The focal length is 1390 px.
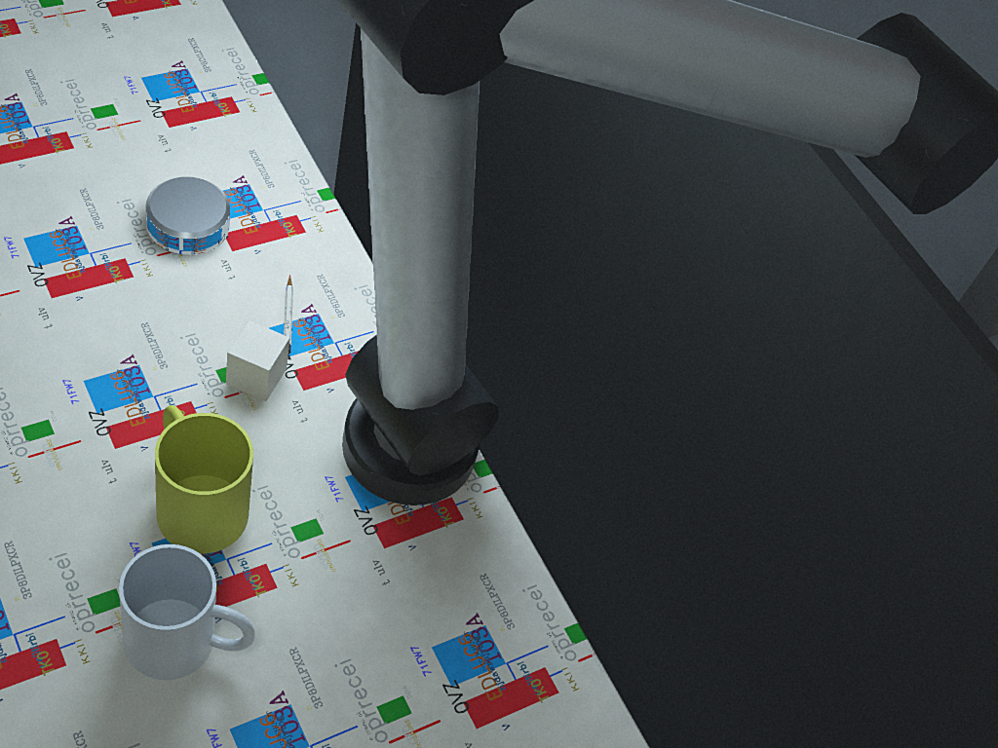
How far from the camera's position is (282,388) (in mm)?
1361

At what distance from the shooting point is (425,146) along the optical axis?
0.914m

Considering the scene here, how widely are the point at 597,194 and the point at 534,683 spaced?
677 millimetres

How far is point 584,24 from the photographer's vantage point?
0.844m

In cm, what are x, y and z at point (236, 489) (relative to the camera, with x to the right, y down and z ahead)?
(-22.3, 9.8, 117.8)

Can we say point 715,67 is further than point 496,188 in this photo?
No

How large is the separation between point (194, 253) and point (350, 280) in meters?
0.162

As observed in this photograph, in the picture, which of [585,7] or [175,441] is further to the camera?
[175,441]

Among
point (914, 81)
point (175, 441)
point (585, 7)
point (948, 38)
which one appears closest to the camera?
point (585, 7)

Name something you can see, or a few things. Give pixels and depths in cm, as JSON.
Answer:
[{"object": "mug", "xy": [170, 601], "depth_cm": 120.6}]

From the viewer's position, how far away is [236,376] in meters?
1.334

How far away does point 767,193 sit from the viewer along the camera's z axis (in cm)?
139.1

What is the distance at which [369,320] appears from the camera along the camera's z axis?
142.9 centimetres

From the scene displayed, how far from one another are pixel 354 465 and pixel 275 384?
0.125 m

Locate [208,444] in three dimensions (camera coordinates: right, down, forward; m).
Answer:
(-0.260, 0.063, 1.242)

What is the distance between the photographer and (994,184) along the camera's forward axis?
2960mm

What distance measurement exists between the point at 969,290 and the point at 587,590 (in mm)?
1123

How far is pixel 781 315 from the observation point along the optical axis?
142.9 cm
